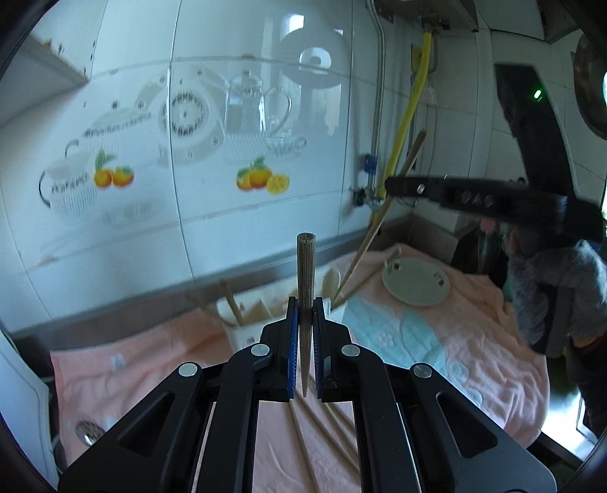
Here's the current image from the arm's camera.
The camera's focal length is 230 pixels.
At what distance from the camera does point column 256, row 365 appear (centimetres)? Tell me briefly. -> The distance between the lens and point column 256, row 365 is 7.1 cm.
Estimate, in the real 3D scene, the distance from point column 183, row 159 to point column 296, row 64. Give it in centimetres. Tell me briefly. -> Measured in 3D, the distance from point column 183, row 159 to point column 296, row 64 is 24.0 cm.
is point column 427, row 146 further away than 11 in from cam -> Yes
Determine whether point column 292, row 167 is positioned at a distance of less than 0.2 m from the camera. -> No
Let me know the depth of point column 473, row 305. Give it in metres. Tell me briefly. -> Point column 473, row 305 appears at a camera distance of 0.454 m.
